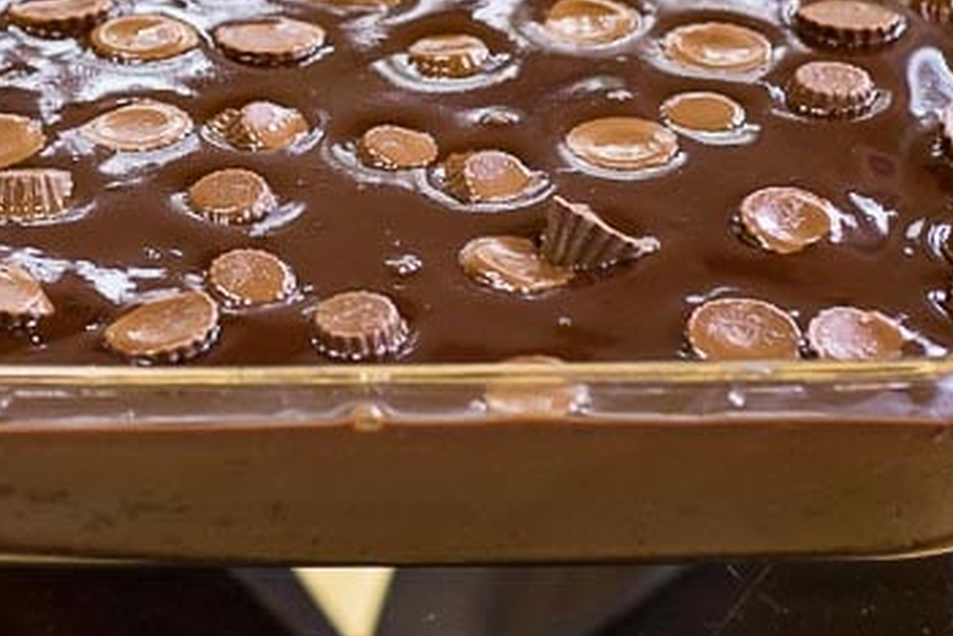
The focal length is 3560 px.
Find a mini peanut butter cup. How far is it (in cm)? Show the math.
Location: (742, 332)
Edge pixels: (685, 324), (802, 338)
Size in the image = √((802 - 685)² + (338 - 324)²) = 118 px
Physical size ≈ 2.0 cm
Depth = focal length × physical size / size in the image = 3560 × 2.0 / 118 = 60.3 cm
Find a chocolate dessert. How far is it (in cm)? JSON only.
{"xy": [256, 107], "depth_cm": 67.5}
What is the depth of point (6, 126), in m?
0.675
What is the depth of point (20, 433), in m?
0.597
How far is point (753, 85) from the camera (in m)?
0.683
